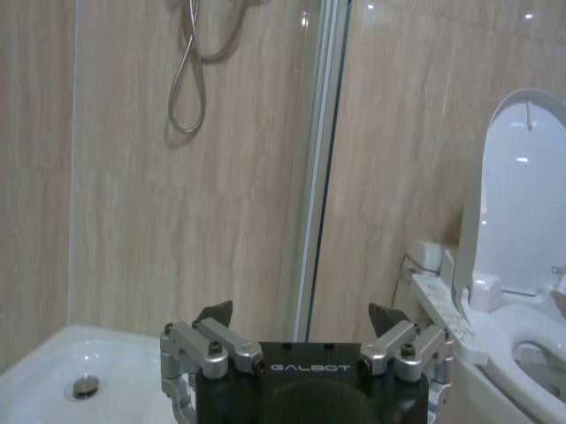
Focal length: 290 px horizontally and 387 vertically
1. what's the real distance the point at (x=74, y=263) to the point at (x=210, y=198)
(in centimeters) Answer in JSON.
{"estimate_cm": 50.3}
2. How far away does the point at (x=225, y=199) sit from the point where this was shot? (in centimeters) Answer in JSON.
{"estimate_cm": 103.3}
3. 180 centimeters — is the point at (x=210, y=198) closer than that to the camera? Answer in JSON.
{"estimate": true}
